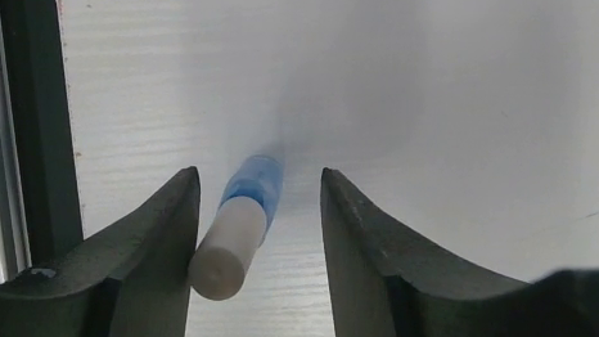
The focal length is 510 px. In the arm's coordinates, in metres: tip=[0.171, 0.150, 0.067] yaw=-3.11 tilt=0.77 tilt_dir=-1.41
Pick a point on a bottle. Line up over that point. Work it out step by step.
Bottle: pixel (220, 263)
Where the gripper would land: (279, 145)
Gap right in the image: about -0.005 m
Gap up in the image: about -0.015 m
Image right, in the arm's axes = (cos(yaw), sin(yaw)) = (cos(-3.11), sin(-3.11)) = (-1.000, -0.032)
Image up, in the arm's axes = (-sin(yaw), cos(yaw)) = (0.032, -1.000)
Move = gap right * image right + gap up * image up = -0.005 * (-1.000, -0.032) + (-0.015) * (0.032, -1.000) = (0.005, 0.015) m
Target = tip + move = (0.171, 0.150) + (0.005, 0.015) = (0.176, 0.165) m
Length of the move = sqrt(0.005^2 + 0.015^2) = 0.016 m
Lined up already (within 0.02 m)? 0.016 < 0.02, so yes
